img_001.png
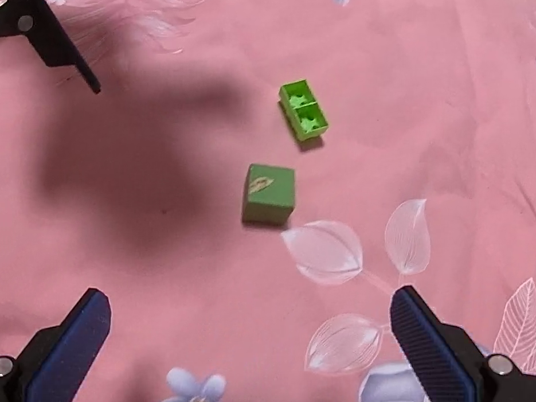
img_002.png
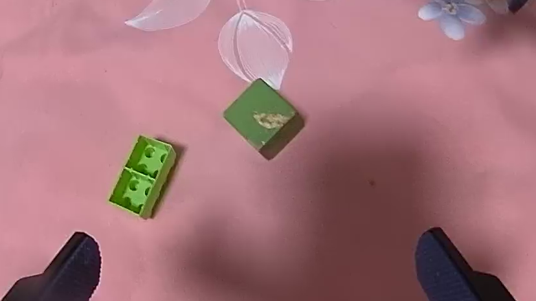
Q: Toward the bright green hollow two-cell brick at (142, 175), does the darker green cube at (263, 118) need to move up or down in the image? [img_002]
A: Down.
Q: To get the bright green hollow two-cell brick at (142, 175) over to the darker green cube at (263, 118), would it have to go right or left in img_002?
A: Right.
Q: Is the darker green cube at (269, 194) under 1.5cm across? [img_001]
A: Nope.
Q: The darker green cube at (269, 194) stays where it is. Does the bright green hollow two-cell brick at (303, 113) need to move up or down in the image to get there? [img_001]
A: Down.
